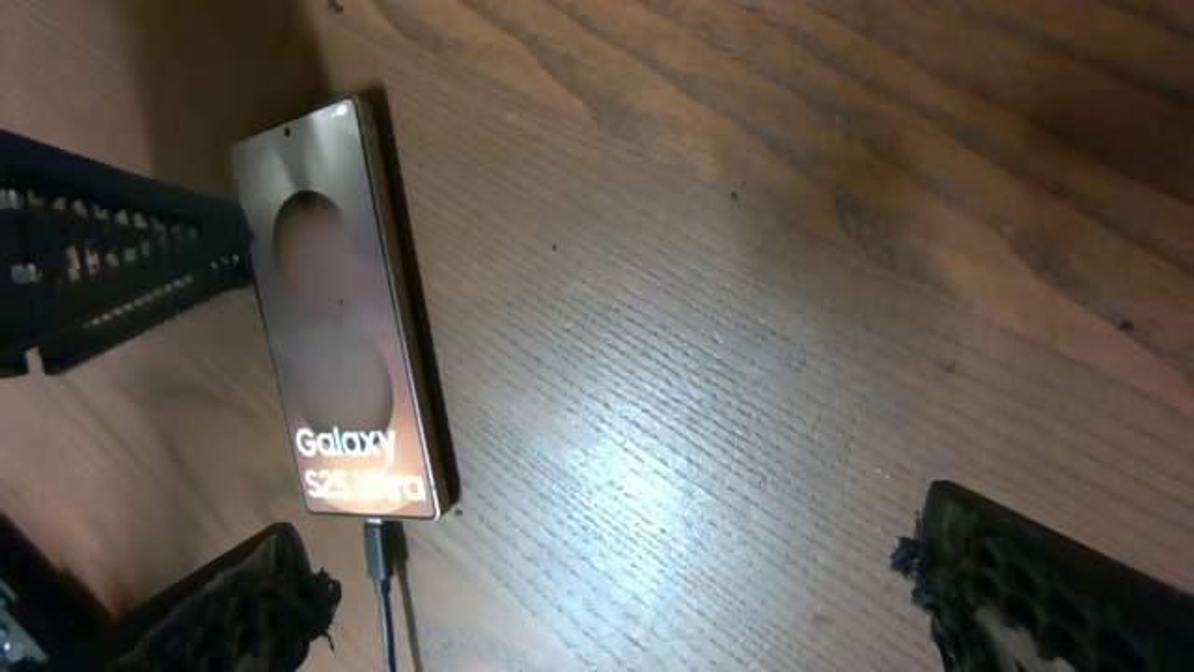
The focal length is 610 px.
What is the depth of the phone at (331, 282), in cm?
23.6
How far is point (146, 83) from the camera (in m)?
0.269
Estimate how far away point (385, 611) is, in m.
0.255
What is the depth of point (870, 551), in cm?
18.0
